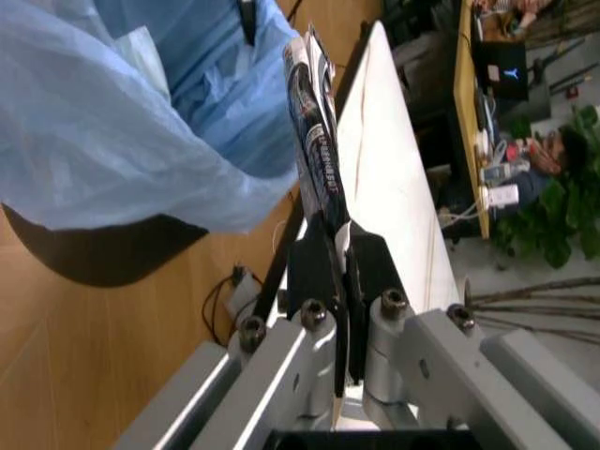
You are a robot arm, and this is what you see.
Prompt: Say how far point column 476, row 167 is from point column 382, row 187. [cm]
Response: 122.6 cm

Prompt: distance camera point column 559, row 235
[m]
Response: 2.091 m

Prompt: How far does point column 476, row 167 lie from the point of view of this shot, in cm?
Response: 148.3 cm

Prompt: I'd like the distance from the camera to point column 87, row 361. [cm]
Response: 79.2 cm

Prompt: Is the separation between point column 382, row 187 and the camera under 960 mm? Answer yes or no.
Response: yes

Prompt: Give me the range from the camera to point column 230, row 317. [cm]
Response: 114.9 cm

